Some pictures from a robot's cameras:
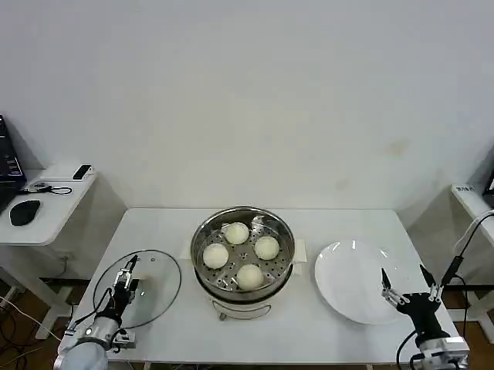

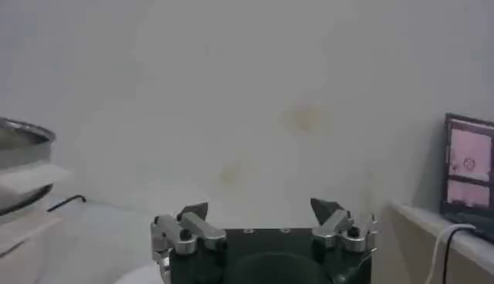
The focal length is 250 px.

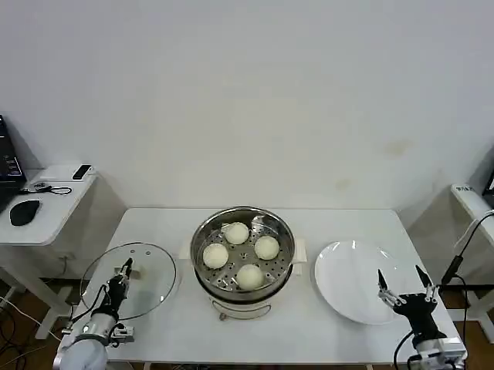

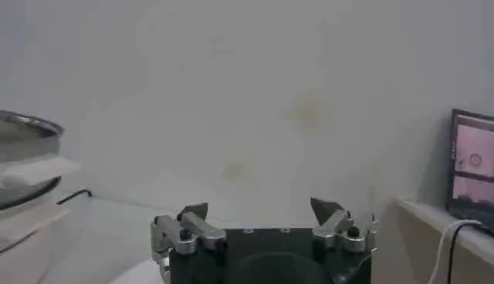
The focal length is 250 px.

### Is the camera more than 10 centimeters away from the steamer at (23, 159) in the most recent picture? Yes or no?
Yes.

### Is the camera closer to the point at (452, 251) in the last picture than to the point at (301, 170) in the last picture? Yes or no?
Yes.

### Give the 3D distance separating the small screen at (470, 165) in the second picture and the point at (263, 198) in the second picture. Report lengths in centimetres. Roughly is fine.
52 centimeters.

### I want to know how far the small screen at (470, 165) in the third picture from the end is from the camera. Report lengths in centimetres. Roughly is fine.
62 centimeters.

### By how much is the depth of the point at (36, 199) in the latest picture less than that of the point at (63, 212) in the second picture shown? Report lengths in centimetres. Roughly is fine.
27 centimeters.

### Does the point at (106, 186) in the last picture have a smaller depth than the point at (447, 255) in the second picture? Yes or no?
No.

